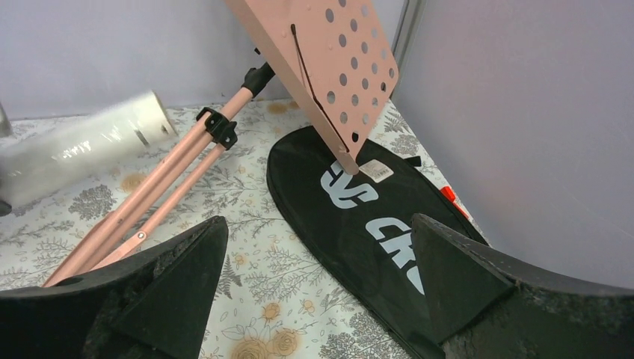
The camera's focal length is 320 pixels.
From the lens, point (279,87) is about 66.7 centimeters away.
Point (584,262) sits 38.9 centimeters from the camera.
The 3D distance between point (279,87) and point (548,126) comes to 47.2 centimeters.
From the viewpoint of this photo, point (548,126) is 40.7 centimeters away.
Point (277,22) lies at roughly 40.9 centimeters from the camera.
